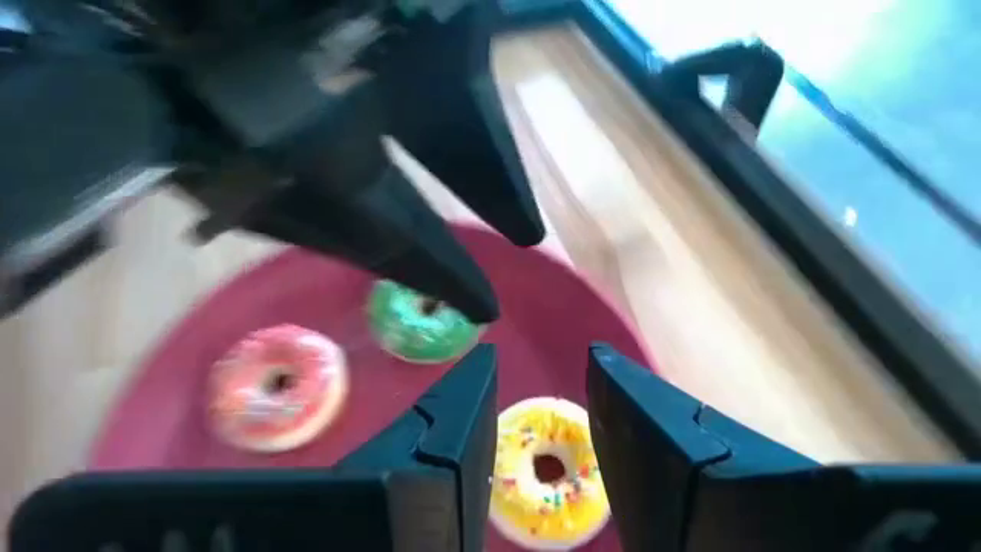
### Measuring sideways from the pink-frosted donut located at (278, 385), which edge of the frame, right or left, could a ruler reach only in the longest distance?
right

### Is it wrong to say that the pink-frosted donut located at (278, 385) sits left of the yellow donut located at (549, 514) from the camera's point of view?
no

